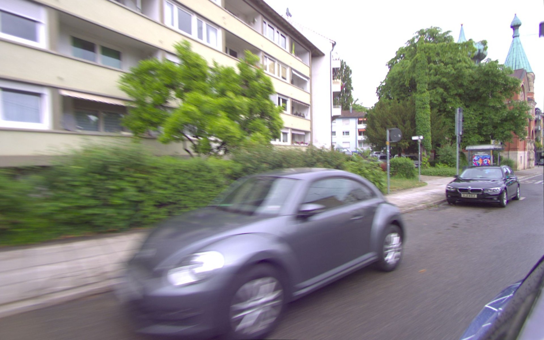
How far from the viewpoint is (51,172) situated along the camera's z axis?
5.38 metres

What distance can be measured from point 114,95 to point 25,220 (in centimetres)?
853

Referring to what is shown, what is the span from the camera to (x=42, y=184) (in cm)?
531

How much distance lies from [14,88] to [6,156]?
232 cm

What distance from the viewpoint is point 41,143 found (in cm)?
993

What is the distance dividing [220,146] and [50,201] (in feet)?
27.2

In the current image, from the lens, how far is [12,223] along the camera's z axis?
16.4 feet

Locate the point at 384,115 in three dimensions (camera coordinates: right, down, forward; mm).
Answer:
(11801, -5023, 28606)

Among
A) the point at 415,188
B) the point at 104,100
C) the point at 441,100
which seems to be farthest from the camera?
the point at 441,100

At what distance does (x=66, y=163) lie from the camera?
5.44 meters

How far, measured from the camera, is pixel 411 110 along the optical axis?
26576 mm

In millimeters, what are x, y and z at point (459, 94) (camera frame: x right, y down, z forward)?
(21012, -7614, 30862)

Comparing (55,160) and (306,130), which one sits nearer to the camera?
(55,160)

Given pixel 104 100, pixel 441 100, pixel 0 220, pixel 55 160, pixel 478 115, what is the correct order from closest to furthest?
pixel 0 220
pixel 55 160
pixel 104 100
pixel 478 115
pixel 441 100

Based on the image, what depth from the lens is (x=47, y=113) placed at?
1013cm

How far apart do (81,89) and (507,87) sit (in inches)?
1462

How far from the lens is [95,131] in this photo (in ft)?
37.3

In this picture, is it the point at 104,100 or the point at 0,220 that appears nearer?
the point at 0,220

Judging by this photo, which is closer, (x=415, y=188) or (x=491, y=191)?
(x=491, y=191)

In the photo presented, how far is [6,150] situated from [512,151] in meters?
49.9

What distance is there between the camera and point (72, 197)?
5.39m

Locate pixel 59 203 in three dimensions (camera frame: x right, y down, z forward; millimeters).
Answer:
(-3883, 657, 5237)

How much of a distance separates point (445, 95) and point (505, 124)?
6.26 m
